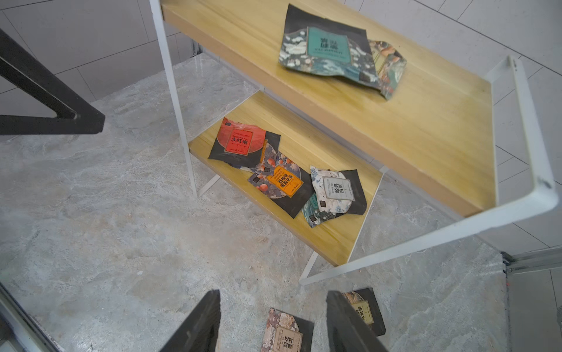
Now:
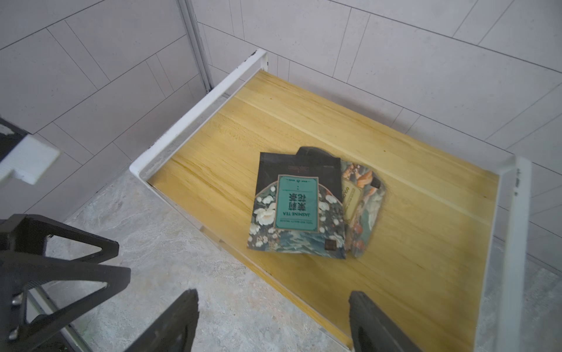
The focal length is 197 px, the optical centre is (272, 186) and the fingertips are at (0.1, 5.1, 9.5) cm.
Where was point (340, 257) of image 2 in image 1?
[375, 88]
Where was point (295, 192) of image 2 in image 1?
[326, 37]
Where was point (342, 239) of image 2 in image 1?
[374, 76]
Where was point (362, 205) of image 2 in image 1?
[388, 65]
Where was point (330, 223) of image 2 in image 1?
[362, 64]
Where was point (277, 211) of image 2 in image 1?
[308, 46]
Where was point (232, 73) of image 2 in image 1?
out of view
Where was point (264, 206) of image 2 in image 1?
[294, 43]
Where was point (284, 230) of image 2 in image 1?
[317, 58]
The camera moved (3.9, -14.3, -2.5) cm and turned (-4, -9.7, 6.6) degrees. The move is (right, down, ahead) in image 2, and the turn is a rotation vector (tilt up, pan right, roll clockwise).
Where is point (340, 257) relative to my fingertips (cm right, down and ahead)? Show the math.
Same point in image 1: (375, 88)
Lens distortion: small
With the camera's turn undone = (375, 88) rotated by (4, 9.7, -6.6) degrees = (413, 43)
Shift in y = 43 - 257 = -214 px
Pixels from centre = 43 - 186 = -143 px
Depth = (focal length * move down - pixels from centre * move ahead) / shift = (197 * (-14.3) - (-143) * (-2.5)) / (-214) = (-2817.1 - 357.5) / (-214) = -3174.6 / (-214) = 14.8 cm
Right of the camera ≈ 5.2 cm
Down from the camera ≈ 5.0 cm
From the fingertips = (right, down, depth) - fingertips = (5.2, 5.0, 14.8) - (0.1, 5.1, 9.5) = (5.1, -0.1, 5.3) cm
Would the fingertips close on that exact spot? no
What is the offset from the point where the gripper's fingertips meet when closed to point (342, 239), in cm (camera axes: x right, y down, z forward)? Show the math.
Same point in image 1: (374, 76)
Lens distortion: small
With the camera's turn undone = (374, 76) rotated by (4, 9.7, -6.6) degrees = (410, 28)
Shift in y = 28 - 239 = -211 px
Pixels from centre = 28 - 186 = -158 px
Depth = (focal length * move down - pixels from centre * move ahead) / shift = (197 * (-14.3) - (-158) * (-2.5)) / (-211) = (-2817.1 - 395) / (-211) = -3212.1 / (-211) = 15.2 cm
Right of the camera ≈ 5.4 cm
Down from the camera ≈ 3.8 cm
From the fingertips = (right, down, depth) - fingertips = (5.4, 3.8, 15.2) - (0.1, 5.1, 9.5) = (5.3, -1.3, 5.7) cm
Would the fingertips close on that exact spot? no
